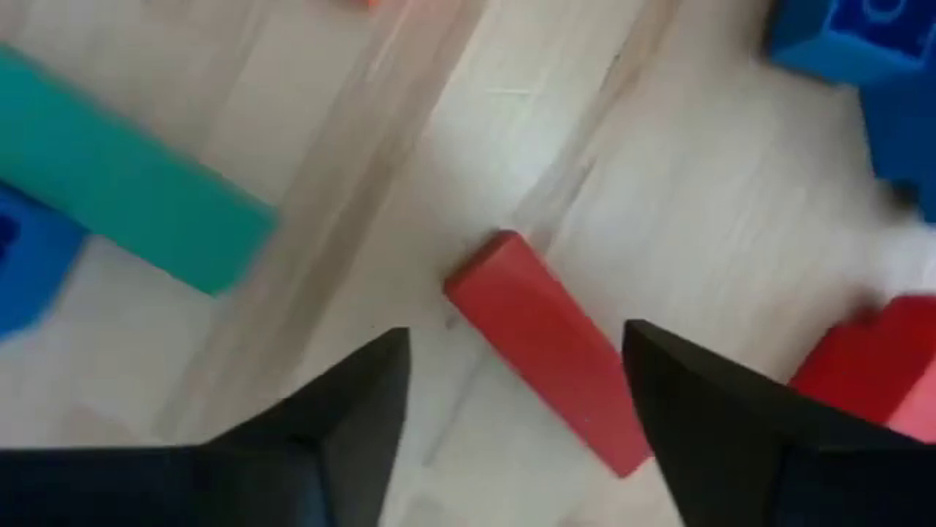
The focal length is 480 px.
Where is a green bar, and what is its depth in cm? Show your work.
Position in the image: (125, 176)
Edge pixels: (83, 224), (140, 130)
Size in pixels = sqrt((140 - 83)^2 + (224 - 130)^2) = 110 px
Physical size ≈ 2.4 cm
Distance from the camera = focal length * physical size / size in pixels = 480 * 2.4 / 110 = 10.5 cm
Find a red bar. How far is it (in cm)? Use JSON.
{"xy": [549, 352], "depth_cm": 12.9}
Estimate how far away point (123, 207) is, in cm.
10.3
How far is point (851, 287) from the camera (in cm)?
15.2
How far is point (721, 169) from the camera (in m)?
0.14
